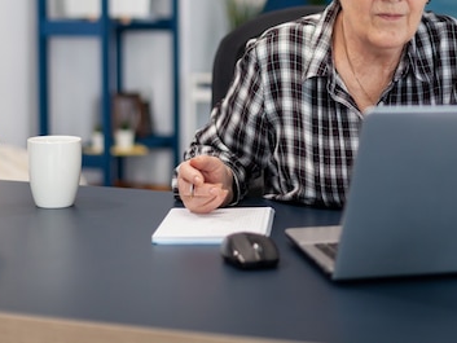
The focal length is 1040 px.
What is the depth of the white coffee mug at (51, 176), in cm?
160.4
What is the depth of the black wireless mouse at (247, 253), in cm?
127.8
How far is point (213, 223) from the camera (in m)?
1.479
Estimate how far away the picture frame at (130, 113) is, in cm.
453.1
